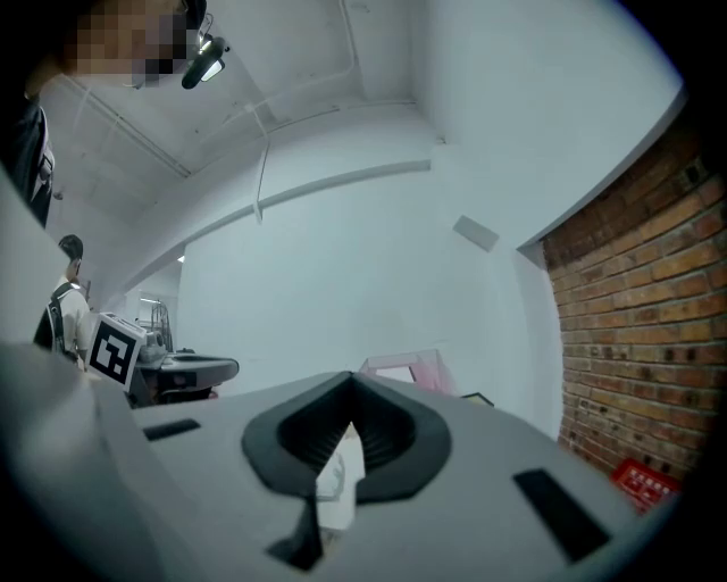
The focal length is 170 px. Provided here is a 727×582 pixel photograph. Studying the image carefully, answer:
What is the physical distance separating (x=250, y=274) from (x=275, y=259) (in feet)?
0.68

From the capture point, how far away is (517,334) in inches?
23.38

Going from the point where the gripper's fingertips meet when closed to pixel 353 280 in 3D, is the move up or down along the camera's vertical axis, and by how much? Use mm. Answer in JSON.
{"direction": "up", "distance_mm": 103}

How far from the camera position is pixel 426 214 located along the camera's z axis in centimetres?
87.1

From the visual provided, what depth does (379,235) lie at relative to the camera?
88.9 cm

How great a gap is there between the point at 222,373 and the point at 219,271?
124.2cm

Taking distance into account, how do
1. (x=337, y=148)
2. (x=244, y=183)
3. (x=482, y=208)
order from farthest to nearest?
(x=244, y=183)
(x=337, y=148)
(x=482, y=208)

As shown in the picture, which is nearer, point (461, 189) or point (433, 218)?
point (461, 189)

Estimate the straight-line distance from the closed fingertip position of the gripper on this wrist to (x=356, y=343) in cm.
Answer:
72.9

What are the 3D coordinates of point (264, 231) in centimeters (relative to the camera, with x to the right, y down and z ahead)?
(-64.7, -39.4, 103.2)

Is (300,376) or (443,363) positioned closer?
(443,363)

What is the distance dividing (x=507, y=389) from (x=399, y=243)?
92.6cm

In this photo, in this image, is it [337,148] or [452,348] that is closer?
[452,348]

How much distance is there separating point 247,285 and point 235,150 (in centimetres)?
162.9

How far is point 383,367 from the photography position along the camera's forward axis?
0.72m

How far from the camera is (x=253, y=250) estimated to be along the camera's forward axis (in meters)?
1.02

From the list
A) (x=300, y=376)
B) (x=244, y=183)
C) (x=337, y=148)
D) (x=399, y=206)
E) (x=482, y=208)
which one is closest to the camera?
(x=482, y=208)

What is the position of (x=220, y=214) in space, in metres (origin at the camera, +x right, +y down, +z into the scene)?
(-1.130, -0.614, 1.096)

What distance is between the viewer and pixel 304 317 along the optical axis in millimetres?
871

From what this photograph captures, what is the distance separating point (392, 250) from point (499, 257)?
532mm

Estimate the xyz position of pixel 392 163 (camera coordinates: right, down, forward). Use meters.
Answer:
(0.196, -0.780, 0.905)

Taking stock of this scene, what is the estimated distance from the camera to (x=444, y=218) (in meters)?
0.85

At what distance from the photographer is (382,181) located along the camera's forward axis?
958mm

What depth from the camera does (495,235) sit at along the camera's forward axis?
65.8cm

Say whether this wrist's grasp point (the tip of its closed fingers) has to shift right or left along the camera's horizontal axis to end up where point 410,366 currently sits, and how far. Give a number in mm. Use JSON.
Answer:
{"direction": "right", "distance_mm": 220}

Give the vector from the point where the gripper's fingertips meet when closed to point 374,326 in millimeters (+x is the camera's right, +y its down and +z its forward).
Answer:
(72, 123, 699)

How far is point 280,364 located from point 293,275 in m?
0.50
